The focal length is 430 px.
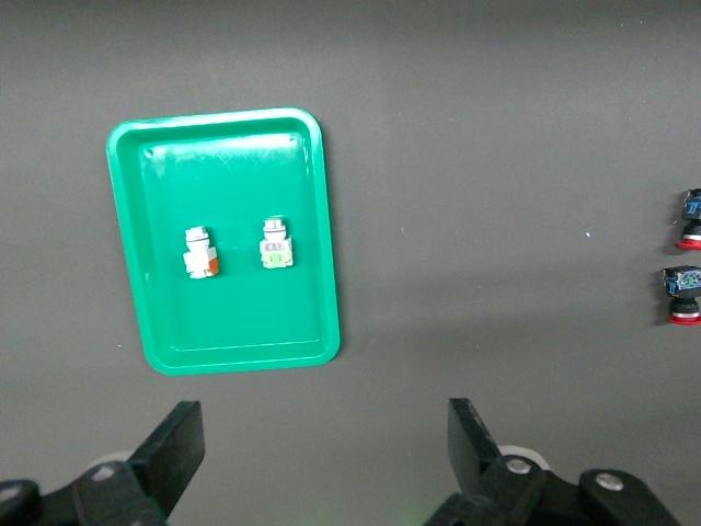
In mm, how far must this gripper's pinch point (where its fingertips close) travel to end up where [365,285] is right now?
416

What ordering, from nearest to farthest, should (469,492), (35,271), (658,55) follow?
(469,492), (658,55), (35,271)

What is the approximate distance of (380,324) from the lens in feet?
1.932

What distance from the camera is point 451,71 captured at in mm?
523

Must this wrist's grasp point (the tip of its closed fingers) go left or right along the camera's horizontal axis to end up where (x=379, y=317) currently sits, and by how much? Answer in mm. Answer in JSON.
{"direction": "right", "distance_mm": 46}

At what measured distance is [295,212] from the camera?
55.6 cm

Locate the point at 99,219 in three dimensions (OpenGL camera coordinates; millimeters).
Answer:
(-338, 64, -558)

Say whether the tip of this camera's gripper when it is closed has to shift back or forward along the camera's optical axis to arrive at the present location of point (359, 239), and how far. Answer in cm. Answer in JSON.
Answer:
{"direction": "forward", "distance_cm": 40.1}

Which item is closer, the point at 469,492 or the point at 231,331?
the point at 469,492

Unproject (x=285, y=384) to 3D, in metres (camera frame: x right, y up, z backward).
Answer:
(-0.098, -0.166, -0.607)

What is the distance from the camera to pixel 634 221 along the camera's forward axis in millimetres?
561

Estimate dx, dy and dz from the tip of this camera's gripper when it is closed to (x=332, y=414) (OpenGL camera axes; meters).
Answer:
(-0.021, -0.152, -0.452)

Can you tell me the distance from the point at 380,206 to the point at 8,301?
52.8 centimetres

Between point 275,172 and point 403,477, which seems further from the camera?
point 403,477

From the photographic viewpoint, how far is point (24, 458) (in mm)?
630

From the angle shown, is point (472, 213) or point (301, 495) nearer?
point (472, 213)

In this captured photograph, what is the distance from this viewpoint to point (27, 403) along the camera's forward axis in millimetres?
612

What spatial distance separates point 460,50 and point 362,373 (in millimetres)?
441

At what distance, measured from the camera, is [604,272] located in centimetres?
57.5

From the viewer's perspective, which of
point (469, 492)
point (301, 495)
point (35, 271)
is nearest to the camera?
point (469, 492)

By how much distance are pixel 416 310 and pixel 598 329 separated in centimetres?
25.8

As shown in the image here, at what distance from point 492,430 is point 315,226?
39.5cm

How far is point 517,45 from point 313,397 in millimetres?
536

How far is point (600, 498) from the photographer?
0.092 metres

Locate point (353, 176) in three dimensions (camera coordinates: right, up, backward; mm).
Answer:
(-1, 117, -548)

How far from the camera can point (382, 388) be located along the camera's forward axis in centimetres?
60.8

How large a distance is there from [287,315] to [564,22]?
50.8 centimetres
